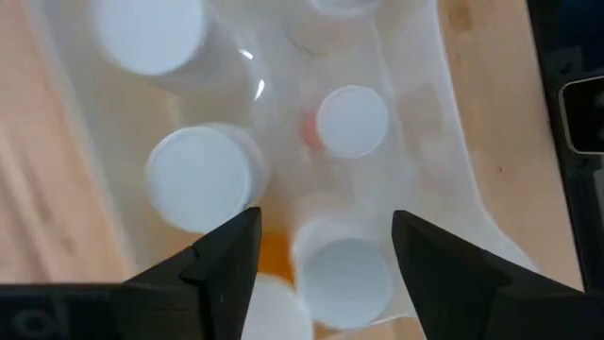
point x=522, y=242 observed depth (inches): 7.8
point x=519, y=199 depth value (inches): 7.6
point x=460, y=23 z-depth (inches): 7.2
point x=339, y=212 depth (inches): 7.2
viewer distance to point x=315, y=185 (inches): 7.1
